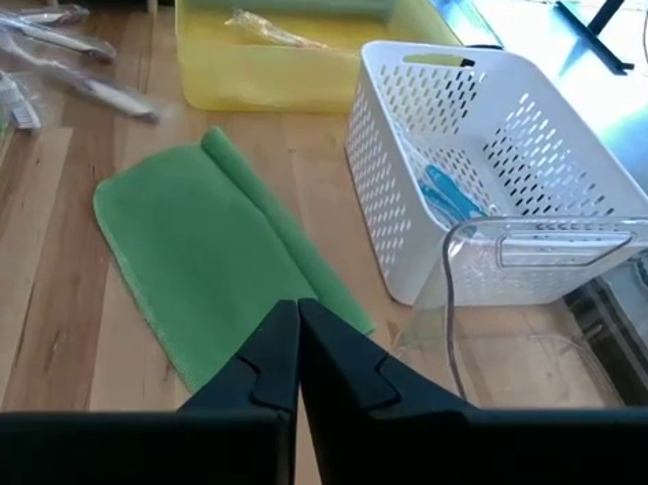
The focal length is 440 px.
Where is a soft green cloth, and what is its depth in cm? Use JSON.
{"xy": [217, 254], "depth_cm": 29.1}
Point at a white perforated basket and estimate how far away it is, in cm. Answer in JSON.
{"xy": [488, 119], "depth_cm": 38.5}
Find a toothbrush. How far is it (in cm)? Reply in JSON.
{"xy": [95, 88], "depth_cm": 39.0}
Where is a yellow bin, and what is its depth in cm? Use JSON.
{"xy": [244, 74], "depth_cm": 37.0}
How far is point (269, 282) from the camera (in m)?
0.28
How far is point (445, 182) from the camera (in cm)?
33.7
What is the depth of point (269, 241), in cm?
29.4
